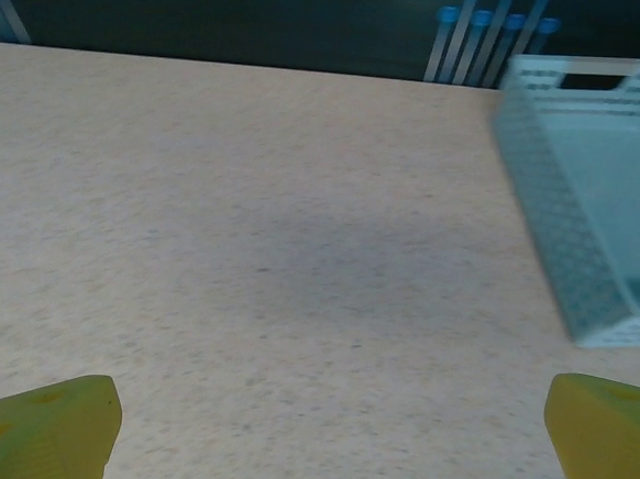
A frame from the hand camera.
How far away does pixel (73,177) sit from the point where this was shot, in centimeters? 42 centimeters
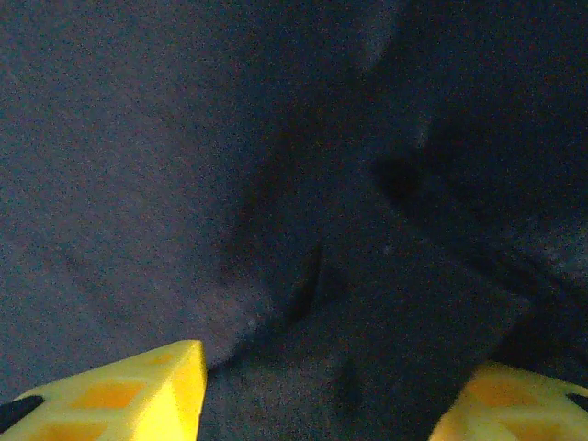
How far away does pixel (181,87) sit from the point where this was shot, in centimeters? 10 centimeters
